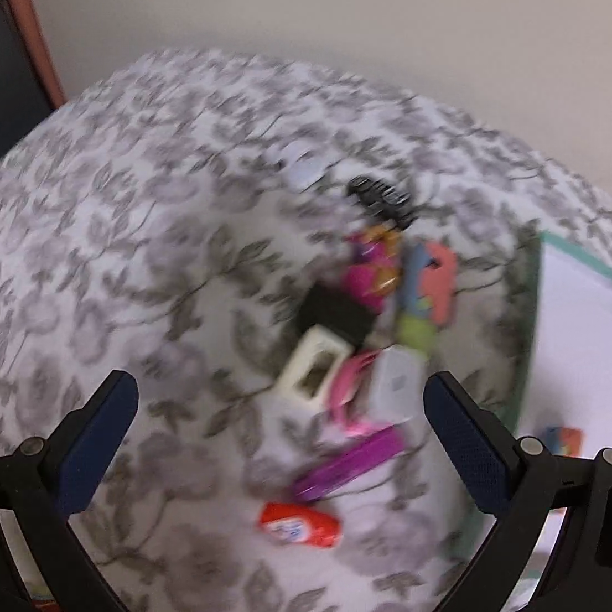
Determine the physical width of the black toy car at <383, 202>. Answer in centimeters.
3.4
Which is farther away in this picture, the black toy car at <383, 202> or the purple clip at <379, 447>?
black toy car
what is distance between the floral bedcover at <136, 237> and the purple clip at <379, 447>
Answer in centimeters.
28.3
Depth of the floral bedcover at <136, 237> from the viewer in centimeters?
31.6
